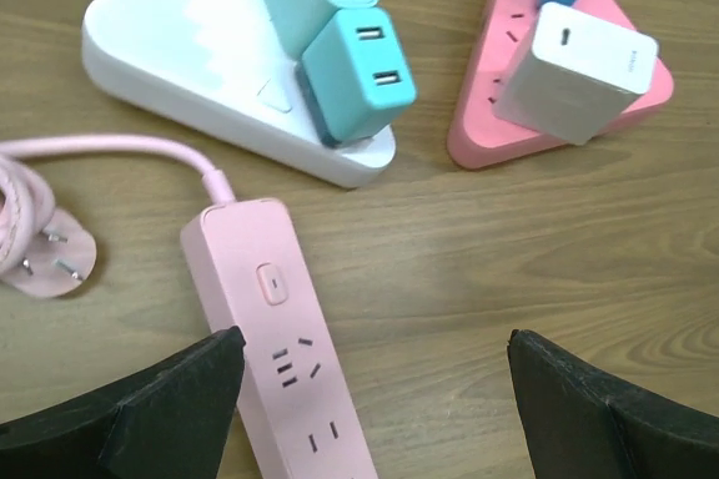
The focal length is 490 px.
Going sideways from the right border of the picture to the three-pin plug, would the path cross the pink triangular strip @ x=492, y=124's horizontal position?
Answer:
yes
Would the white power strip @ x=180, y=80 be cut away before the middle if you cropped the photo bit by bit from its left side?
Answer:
yes
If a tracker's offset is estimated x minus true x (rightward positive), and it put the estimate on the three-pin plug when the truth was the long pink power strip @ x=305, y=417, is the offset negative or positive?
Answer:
negative
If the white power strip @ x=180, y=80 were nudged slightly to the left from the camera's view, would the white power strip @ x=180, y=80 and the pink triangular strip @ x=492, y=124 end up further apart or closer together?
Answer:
further apart
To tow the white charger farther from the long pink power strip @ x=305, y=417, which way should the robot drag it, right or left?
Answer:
right
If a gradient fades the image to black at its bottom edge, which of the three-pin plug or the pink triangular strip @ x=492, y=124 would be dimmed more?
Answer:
the three-pin plug
